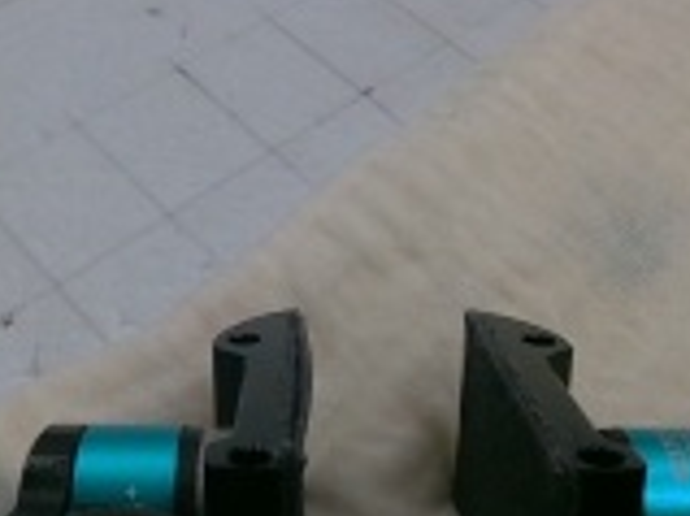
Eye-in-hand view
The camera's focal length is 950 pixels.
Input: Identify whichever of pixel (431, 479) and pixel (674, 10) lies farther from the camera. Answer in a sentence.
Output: It's pixel (674, 10).
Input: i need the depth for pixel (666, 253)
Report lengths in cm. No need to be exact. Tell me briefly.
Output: Estimated at 14 centimetres.
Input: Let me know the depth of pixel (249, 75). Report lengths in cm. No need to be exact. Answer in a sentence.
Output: That's 16 centimetres.
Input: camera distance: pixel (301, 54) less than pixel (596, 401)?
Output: Nope.
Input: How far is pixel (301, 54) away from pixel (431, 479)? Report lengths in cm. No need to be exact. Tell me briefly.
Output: Around 9 centimetres, point to point.
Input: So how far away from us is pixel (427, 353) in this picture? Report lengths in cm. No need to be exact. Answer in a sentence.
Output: Its depth is about 11 centimetres.
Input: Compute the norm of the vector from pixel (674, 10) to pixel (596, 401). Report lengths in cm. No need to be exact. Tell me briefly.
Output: Around 10 centimetres, point to point.
